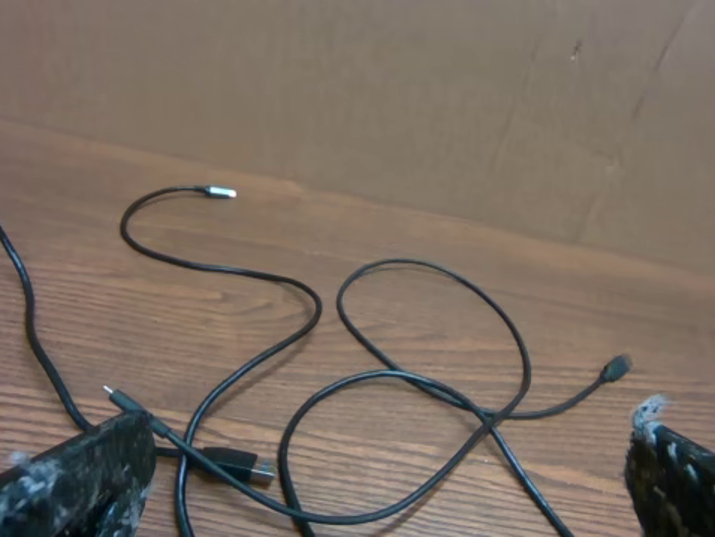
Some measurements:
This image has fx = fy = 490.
The arm's lateral step to align the jaws with the small plug at (x=617, y=367) is 188 millimetres to the right.
Counting only the direction the gripper points, the small plug at (x=617, y=367) is ahead of the jaw tips by 266 millimetres.
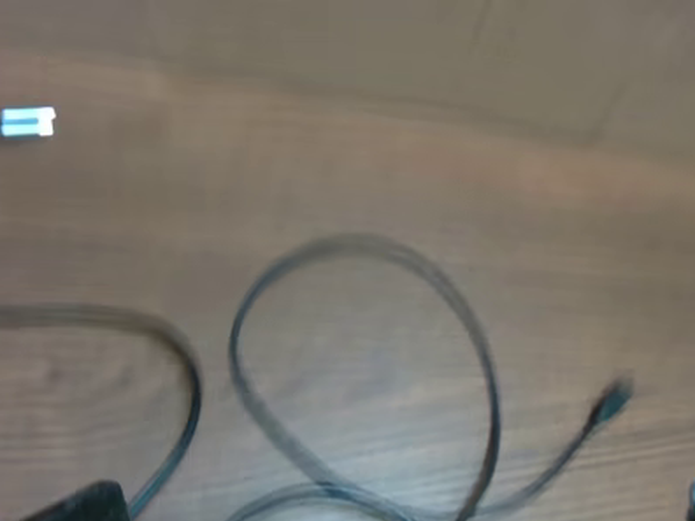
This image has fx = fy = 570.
The arm's lateral step to align the jaws with the white-tipped plug at (x=23, y=121) is 259 millimetres to the left.
Counting only the direction the gripper points, the white-tipped plug at (x=23, y=121) is ahead of the jaw tips by 321 millimetres.
